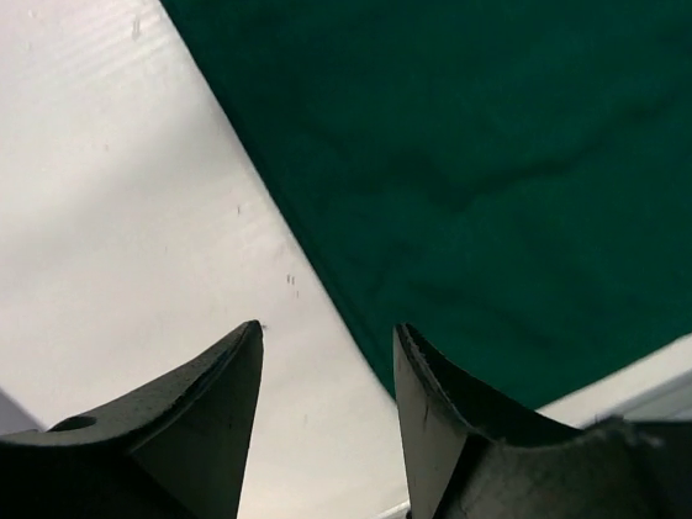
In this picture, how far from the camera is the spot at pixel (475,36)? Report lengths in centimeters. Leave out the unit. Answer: 23.8
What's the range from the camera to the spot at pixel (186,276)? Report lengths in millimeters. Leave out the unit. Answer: 274
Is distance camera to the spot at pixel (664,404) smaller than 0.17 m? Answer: No.
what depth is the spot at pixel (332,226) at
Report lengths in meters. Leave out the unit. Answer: 0.267
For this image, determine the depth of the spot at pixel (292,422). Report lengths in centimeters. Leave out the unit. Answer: 33.3
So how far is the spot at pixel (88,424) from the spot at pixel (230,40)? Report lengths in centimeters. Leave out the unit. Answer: 19.7
